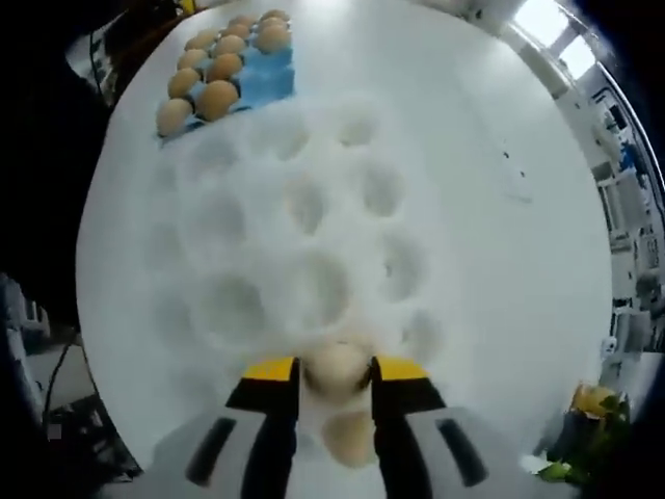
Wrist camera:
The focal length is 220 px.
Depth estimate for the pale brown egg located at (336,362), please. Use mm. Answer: The depth is 98 mm.
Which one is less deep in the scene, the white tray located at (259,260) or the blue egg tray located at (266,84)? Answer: It looks like the white tray is nearer.
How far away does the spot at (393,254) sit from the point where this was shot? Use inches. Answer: Estimated at 5.6 in.
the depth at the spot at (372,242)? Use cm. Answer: Maybe 13.5 cm.
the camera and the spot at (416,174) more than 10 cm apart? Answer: yep
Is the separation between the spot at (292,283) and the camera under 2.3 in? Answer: nope
